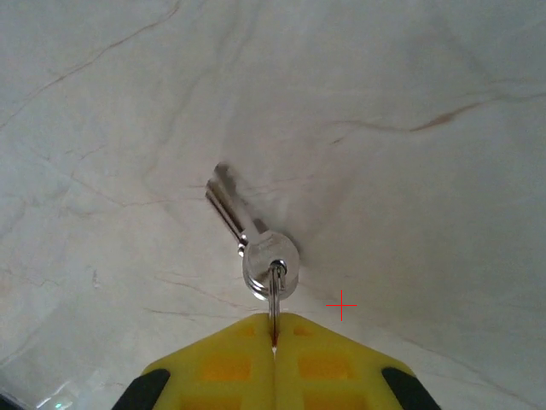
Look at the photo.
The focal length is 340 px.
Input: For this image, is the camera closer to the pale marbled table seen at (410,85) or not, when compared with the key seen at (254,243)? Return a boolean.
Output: true
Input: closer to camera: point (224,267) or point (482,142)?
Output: point (482,142)
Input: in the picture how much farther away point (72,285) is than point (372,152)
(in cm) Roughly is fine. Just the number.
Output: 10
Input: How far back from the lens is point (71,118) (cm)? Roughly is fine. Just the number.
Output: 13
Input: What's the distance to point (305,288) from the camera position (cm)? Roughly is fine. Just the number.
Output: 10
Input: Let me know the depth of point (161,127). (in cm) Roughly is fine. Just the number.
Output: 11
